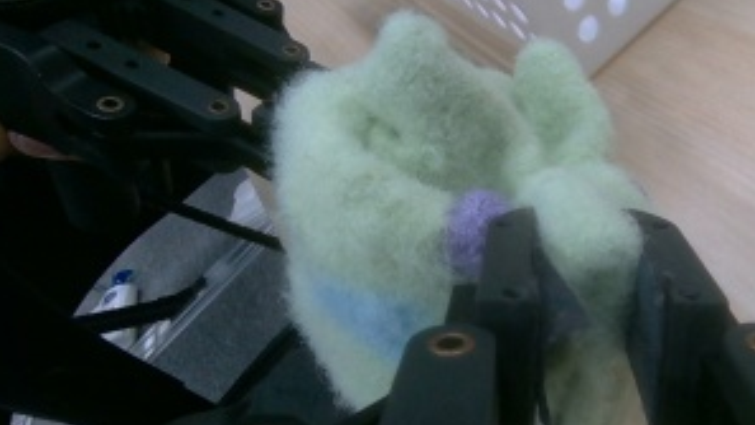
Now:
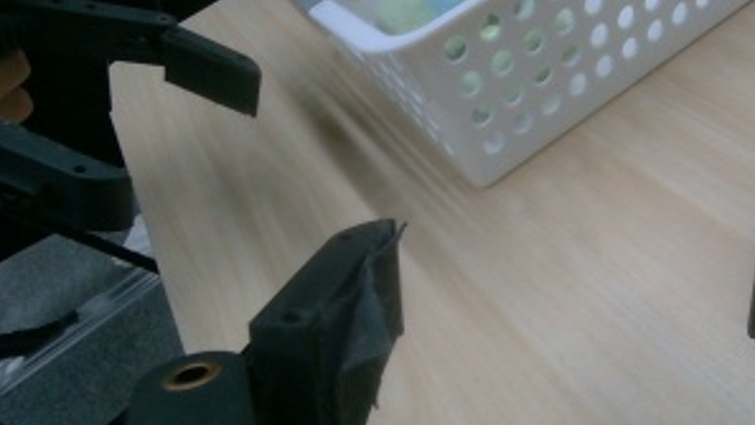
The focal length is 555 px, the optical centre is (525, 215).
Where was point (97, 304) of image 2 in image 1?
[219, 269]
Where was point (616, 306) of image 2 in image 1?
[752, 187]
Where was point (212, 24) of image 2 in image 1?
out of view
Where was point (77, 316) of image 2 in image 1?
[205, 281]
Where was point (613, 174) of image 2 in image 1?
[728, 46]
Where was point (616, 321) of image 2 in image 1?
[754, 203]
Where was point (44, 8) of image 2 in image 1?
moved
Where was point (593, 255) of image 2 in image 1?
[717, 136]
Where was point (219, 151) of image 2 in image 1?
hidden
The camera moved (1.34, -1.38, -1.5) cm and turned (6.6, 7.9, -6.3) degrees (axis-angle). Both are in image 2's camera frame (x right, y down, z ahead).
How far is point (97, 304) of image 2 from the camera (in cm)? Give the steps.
Match in image 1: (219, 269)
Lens distortion: small
With the camera's turn undone = (219, 269) rotated by (-6.6, -7.9, 6.3) degrees = (96, 300)
Shift in y = 300 - 304 = -4 px, too small to triangulate
Depth ≈ 126.9 cm
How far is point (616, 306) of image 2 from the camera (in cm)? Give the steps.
Match in image 1: (752, 187)
Lens distortion: small
With the camera's turn undone = (752, 187) rotated by (-6.6, -7.9, 6.3) degrees = (666, 271)
Shift in x = 666 - 616 = 50 px
Pixels from centre = 666 - 525 = 141 px
Depth = (focal length * move right - pixels from centre * move ahead) / shift = (555 * 1.34 - 141 * (-1.5)) / 50 = (743.7 - (-211.5)) / 50 = 955.2 / 50 = 19.1 cm
